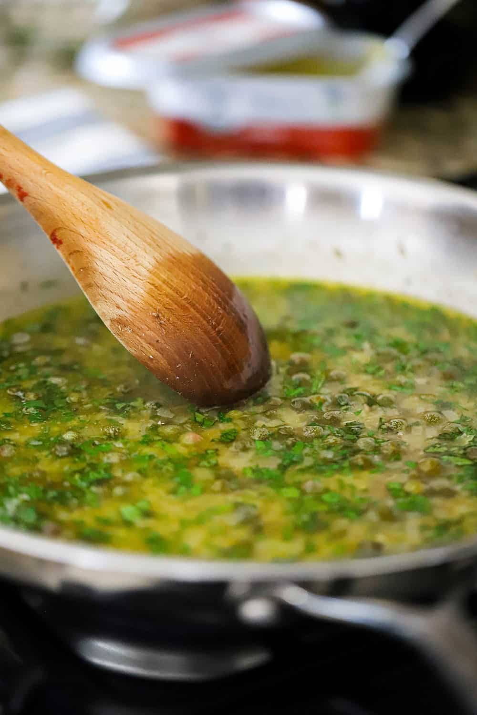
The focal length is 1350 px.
the plastic container near [285, 100] z-depth: 0.70m
point [143, 406] depth estimate: 0.51m
range to point [266, 117]: 0.71m
point [411, 579] camera distance: 0.41m
camera depth of point [202, 422]: 0.50m
